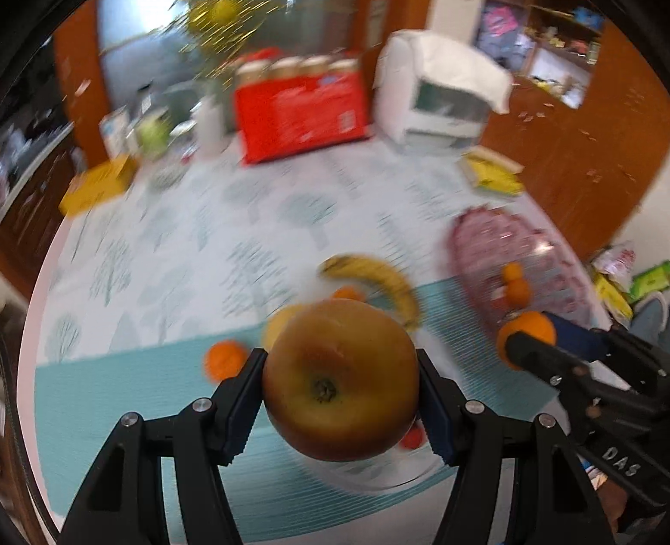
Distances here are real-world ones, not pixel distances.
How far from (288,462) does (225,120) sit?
645mm

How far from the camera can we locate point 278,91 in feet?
1.271

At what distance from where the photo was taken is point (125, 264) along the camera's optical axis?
1.005 ft

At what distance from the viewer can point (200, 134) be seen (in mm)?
442

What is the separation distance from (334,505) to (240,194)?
44.9 centimetres

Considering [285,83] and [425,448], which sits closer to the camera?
[425,448]

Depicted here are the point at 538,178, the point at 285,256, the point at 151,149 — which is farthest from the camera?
the point at 538,178

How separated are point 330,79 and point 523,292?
0.507m

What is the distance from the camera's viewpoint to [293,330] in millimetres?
91

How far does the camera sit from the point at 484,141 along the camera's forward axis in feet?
6.057

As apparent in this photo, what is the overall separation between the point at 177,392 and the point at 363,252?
292mm

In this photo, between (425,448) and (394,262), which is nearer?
(425,448)

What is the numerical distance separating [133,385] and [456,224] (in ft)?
1.455

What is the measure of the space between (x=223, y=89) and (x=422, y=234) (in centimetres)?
49.3

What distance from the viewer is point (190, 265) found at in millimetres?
319

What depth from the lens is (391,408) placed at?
0.078m

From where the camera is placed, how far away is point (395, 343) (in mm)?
88

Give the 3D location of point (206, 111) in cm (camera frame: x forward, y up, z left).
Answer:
(41.1, 32.4, 25.4)

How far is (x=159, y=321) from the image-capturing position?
266mm

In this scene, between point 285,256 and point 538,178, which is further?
point 538,178

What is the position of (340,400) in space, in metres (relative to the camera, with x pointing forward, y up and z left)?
(0.079, -0.041, -0.002)

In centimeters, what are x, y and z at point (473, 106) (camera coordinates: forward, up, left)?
(48.9, 40.9, -33.5)

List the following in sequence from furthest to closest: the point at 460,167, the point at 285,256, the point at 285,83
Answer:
the point at 460,167 → the point at 285,83 → the point at 285,256
